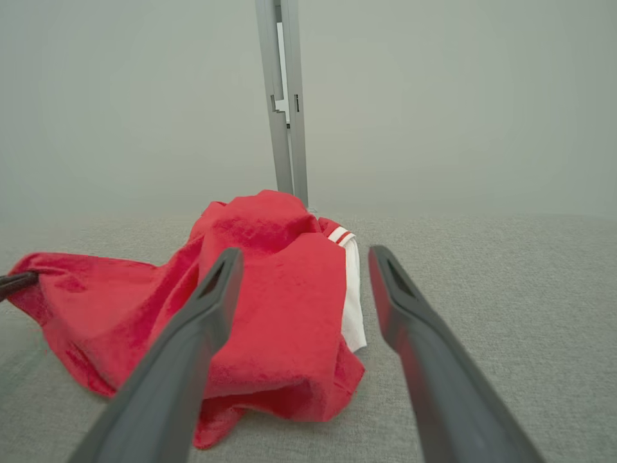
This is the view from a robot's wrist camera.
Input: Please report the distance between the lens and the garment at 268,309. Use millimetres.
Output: 189 millimeters
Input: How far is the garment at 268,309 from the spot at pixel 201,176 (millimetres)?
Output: 675 millimeters
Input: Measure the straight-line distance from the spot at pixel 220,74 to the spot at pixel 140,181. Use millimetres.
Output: 357 millimeters
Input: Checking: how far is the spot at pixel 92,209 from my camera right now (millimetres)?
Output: 878 millimeters
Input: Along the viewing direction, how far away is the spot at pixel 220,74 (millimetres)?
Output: 671 millimeters
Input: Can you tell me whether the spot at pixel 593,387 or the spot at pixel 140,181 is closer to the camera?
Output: the spot at pixel 593,387
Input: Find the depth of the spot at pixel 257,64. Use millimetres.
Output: 653 millimeters
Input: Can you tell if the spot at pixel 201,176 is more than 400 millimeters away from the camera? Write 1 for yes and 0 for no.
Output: 1
